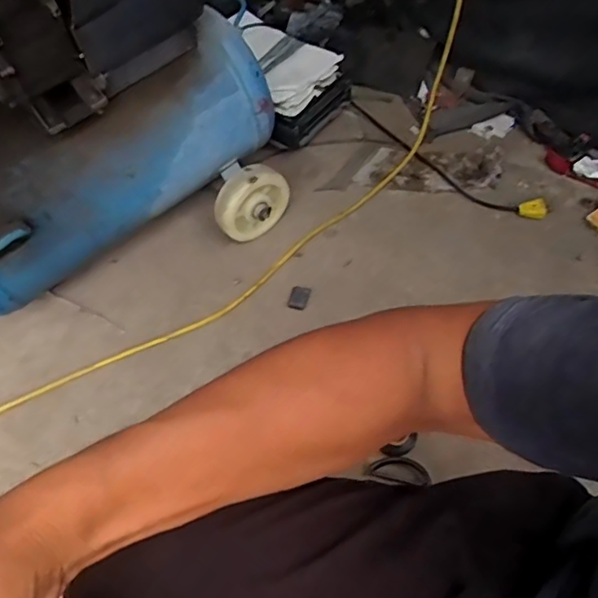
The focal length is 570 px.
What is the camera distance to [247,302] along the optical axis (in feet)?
2.977

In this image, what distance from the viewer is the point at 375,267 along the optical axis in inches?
35.17

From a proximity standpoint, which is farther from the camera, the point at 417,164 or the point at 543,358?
the point at 417,164

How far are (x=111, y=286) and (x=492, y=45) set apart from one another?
2.288 ft

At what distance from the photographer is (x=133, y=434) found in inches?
10.66

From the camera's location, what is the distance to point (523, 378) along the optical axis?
0.290m

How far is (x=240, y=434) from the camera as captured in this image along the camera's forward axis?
0.299 m

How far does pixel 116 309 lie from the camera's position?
92.7 cm

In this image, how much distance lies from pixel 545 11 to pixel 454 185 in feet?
0.951

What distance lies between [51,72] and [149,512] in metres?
0.620

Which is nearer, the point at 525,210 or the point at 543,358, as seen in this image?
the point at 543,358

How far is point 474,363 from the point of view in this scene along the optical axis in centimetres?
31.8

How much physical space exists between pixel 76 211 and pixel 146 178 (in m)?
0.108

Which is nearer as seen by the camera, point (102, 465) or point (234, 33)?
point (102, 465)

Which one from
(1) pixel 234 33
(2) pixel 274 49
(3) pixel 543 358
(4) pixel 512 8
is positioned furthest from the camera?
(2) pixel 274 49

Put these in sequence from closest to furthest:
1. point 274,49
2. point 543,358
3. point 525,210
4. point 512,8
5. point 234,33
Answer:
1. point 543,358
2. point 512,8
3. point 234,33
4. point 525,210
5. point 274,49

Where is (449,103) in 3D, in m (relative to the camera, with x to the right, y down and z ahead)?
(0.254, -0.330, 0.958)

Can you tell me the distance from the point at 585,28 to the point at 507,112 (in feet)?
0.744

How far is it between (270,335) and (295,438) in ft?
1.915

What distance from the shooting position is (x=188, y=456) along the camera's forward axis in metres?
0.283

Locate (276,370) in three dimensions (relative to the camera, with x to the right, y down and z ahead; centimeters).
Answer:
(-1.3, 4.0, 32.1)

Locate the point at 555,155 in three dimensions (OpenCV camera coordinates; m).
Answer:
(0.391, -0.220, 0.866)

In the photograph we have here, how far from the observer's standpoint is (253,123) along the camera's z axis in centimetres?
86.3
